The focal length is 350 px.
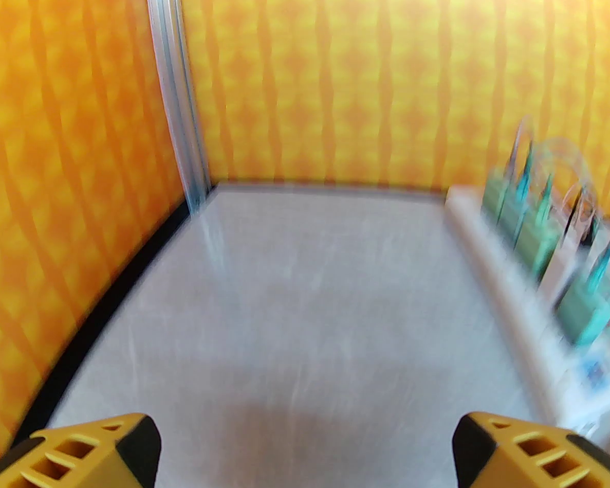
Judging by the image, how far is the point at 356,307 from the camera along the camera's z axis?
28.8 cm

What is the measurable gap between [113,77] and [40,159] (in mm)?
143

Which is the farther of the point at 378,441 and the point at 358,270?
the point at 358,270

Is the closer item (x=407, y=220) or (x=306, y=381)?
(x=306, y=381)

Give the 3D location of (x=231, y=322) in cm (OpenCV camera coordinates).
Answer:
(-6.2, 6.6, 28.4)

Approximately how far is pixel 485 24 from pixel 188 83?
0.410m

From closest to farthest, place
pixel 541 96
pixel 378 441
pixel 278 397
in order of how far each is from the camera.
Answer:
1. pixel 378 441
2. pixel 278 397
3. pixel 541 96

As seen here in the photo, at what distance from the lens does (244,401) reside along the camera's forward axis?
8.73 inches

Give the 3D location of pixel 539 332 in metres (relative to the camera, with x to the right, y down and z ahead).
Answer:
(0.177, 0.064, 0.205)

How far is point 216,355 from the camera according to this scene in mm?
257

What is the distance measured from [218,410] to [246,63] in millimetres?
413

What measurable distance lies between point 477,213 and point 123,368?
0.376 meters

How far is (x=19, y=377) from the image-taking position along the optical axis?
21.1 centimetres

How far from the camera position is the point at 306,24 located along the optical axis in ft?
1.211

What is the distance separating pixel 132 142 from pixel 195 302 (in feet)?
0.752

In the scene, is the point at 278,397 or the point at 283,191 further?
the point at 283,191

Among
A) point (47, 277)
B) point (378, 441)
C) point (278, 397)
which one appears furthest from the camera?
point (47, 277)

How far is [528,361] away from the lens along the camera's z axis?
20.9 centimetres

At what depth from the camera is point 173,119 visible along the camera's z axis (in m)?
0.444

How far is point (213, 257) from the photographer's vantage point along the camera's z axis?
1.176 ft

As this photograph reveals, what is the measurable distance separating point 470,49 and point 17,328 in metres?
0.581

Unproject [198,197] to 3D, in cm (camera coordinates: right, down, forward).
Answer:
(-16.6, -7.4, 51.7)

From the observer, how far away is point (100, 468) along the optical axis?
5.3 centimetres
